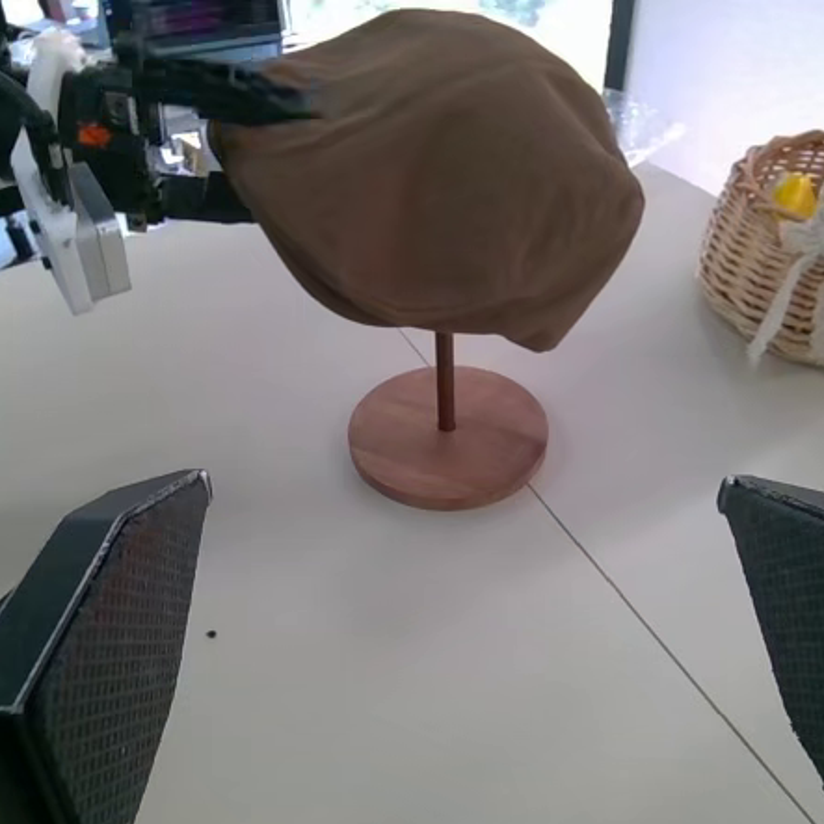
Ignore everything else; how wide is the cap at 436,168?
roughly 0.194 meters

What's the range from the camera to the cap at 436,168?
roughly 0.329 meters

